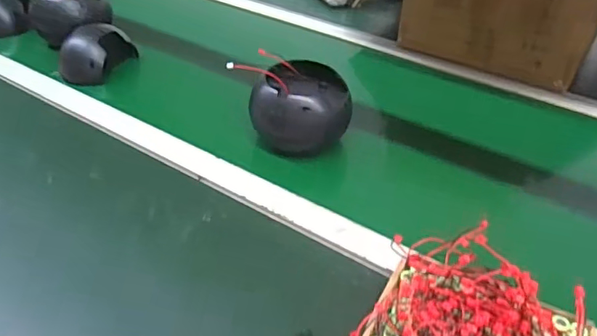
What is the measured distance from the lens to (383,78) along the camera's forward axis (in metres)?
0.993

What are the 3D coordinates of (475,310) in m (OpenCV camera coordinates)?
(0.133, 0.107, 0.383)

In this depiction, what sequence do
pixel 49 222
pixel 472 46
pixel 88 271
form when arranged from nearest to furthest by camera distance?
pixel 88 271 → pixel 49 222 → pixel 472 46

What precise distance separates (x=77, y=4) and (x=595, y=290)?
929 millimetres

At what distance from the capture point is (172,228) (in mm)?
560

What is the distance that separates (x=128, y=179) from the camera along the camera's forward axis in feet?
2.037

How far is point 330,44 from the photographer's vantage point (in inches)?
40.72

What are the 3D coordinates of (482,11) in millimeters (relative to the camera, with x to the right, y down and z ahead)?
(292, -248, 807)

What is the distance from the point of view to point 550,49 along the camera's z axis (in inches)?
30.95

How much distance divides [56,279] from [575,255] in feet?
2.339

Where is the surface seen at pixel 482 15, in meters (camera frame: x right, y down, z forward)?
(0.293, -0.242, 0.811)

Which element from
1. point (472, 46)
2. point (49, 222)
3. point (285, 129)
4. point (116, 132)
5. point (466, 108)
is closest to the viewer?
point (49, 222)

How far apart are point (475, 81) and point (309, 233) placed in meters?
0.517

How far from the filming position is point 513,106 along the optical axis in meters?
0.901

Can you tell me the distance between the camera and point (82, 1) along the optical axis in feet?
2.801

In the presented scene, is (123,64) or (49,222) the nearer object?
(49,222)

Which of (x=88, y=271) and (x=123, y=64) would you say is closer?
(x=88, y=271)

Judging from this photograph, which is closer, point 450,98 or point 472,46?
point 472,46

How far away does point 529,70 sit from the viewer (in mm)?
823

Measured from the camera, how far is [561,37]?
76.9 cm

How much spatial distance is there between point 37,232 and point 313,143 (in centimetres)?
32.9

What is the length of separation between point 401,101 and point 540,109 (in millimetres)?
247

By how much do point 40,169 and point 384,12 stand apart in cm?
75.3
